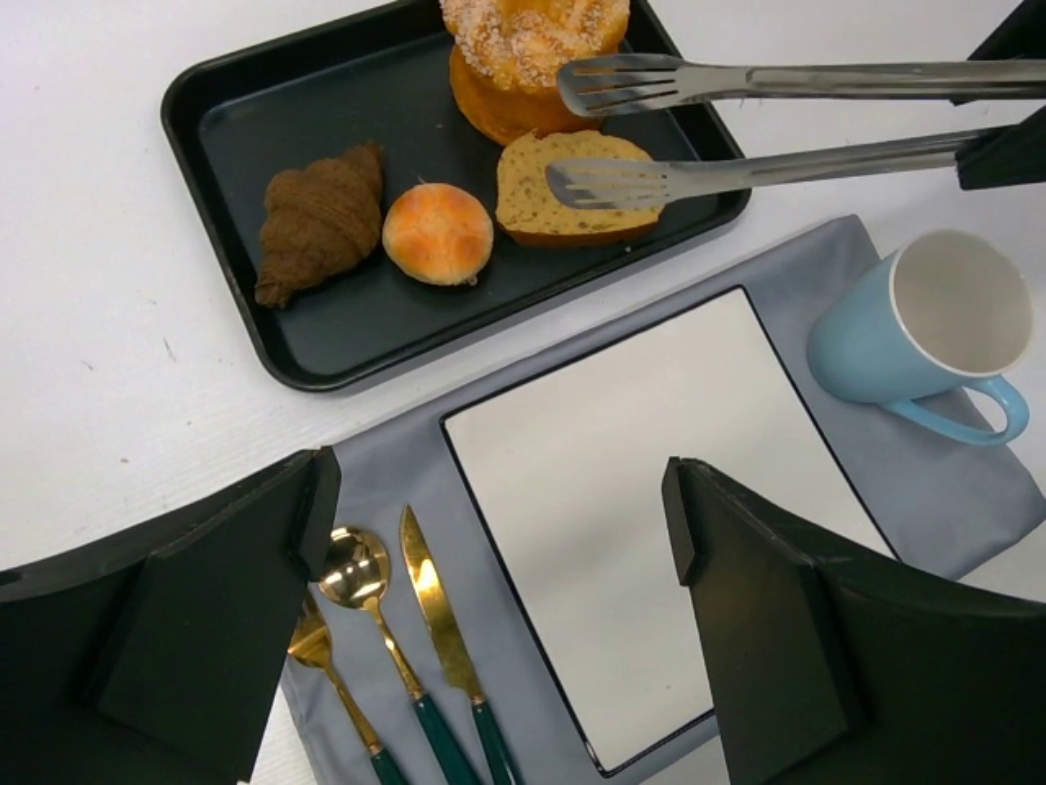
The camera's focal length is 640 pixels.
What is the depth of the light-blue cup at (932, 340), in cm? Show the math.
True size ≈ 11.1 cm
Edge pixels: (905, 416), (971, 236)
Apparent size = √((971 − 905)² + (416 − 236)²) = 192 px
Depth = focal length × true size / apparent size = 640 × 11.1 / 192 = 37.0 cm
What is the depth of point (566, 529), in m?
0.369
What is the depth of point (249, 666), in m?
0.111
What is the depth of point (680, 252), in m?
0.438
